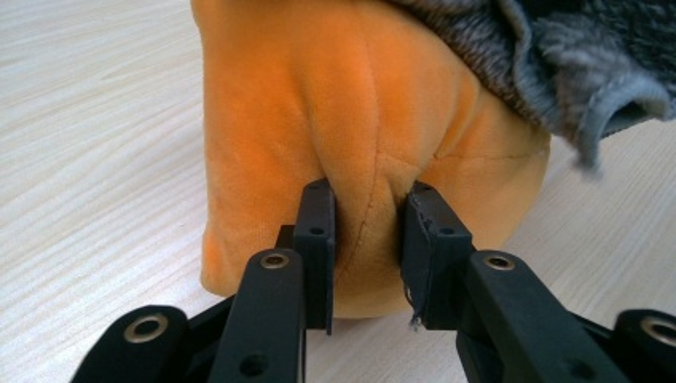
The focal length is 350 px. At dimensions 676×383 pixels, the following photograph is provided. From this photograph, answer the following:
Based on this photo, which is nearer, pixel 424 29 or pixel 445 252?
pixel 445 252

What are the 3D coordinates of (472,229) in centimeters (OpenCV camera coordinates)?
(4.7, 1.3, 12.1)

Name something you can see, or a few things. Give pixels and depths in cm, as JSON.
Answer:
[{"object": "soft orange plush", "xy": [351, 120], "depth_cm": 9.8}]

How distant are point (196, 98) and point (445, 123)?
7.06 inches

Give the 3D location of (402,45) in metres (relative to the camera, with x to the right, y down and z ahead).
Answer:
(0.018, -0.040, 0.095)

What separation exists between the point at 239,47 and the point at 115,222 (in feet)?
0.395

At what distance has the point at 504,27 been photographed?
0.323ft

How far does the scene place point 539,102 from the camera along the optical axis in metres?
0.099

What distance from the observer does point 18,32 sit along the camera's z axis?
0.261m

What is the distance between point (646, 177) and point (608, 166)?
21 mm

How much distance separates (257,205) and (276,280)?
0.129ft

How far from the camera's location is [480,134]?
0.116 metres

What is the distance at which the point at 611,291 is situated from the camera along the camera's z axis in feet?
0.531

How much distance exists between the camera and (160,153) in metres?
0.198

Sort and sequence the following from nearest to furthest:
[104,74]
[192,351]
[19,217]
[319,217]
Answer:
[192,351]
[319,217]
[19,217]
[104,74]

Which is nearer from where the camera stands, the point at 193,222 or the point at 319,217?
the point at 319,217

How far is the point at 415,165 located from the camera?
0.294 feet

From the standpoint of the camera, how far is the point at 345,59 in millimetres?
96
